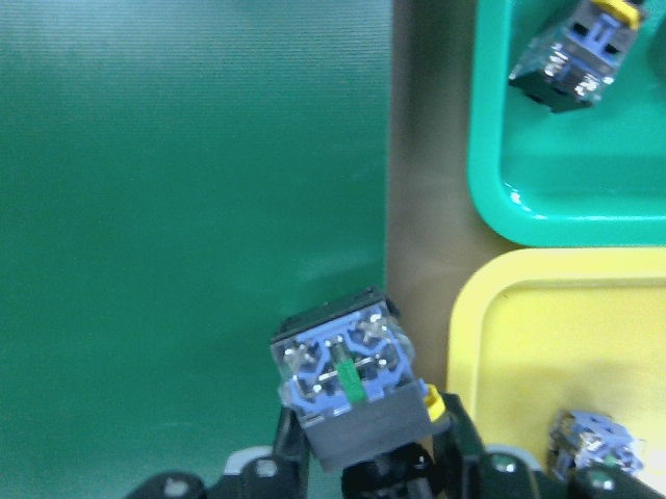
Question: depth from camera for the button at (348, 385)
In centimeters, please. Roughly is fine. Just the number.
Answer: 13

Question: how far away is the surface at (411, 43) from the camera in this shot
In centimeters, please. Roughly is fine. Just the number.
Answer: 23

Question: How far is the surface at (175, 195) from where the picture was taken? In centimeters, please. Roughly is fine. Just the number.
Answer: 16

